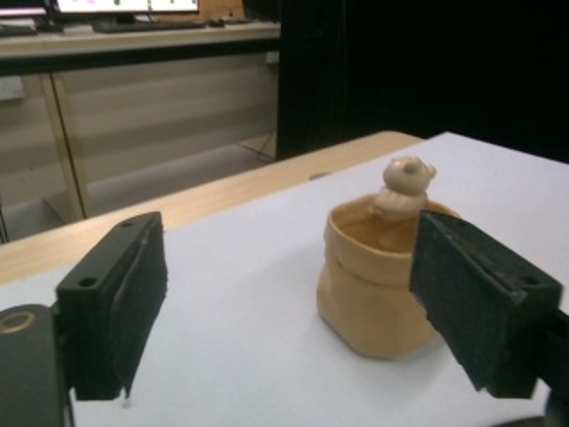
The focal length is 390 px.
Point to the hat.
I can't spot any hat.

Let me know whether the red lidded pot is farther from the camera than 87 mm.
I'd need a view that shows the red lidded pot, and this one doesn't.

